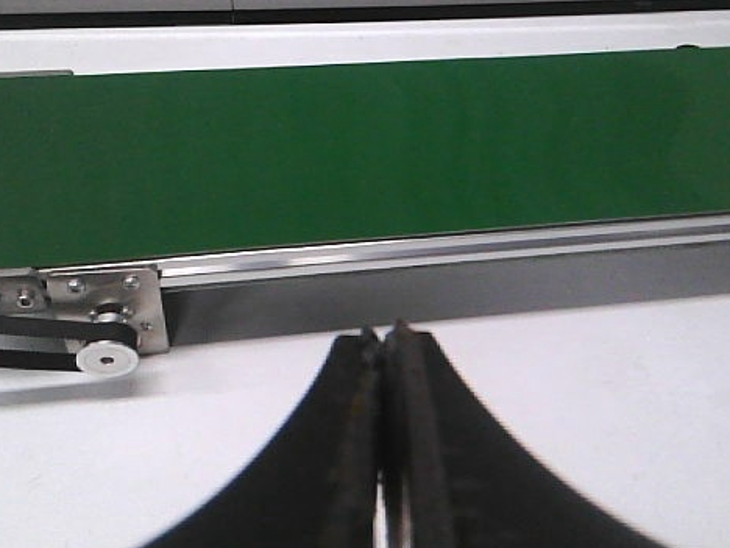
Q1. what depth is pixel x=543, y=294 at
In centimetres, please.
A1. 45.3 centimetres

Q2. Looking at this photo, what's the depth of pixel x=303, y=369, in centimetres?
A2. 41.2 centimetres

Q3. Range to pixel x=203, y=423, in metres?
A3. 0.389 metres

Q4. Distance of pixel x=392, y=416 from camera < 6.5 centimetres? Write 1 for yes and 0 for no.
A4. 0

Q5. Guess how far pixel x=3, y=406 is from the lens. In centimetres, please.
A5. 38.9 centimetres

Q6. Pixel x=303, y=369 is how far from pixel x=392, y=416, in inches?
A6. 12.0 inches

